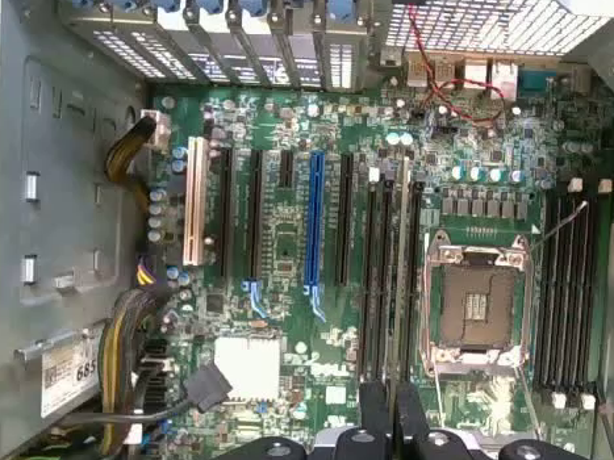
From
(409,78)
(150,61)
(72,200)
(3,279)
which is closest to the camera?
(3,279)

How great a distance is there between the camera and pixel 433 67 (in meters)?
0.34

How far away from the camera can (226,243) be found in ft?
1.16

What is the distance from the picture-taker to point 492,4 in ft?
0.81

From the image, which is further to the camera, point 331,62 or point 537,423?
point 537,423

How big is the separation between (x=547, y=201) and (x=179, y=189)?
9.91 inches

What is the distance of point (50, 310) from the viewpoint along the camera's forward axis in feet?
0.87

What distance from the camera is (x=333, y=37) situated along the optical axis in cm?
25.7

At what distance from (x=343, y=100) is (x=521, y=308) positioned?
0.19m

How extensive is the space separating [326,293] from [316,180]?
7.8 cm

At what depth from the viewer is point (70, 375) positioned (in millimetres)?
286

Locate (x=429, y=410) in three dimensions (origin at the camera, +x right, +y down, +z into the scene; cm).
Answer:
(8.5, 12.5, 34.9)

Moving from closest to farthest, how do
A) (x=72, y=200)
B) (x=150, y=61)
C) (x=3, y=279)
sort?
(x=3, y=279)
(x=72, y=200)
(x=150, y=61)

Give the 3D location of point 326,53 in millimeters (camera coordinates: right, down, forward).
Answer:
(11, -94, 279)

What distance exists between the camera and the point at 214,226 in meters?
0.36

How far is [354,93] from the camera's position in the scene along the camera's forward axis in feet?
1.16

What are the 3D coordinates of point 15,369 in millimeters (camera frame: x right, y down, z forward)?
(-131, 63, 239)

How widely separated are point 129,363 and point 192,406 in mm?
42

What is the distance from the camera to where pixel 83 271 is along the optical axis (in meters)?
0.29

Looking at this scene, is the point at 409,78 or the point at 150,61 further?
the point at 409,78

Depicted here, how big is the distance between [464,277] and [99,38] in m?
0.26

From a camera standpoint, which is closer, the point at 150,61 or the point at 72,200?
the point at 72,200

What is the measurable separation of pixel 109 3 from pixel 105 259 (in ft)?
0.47
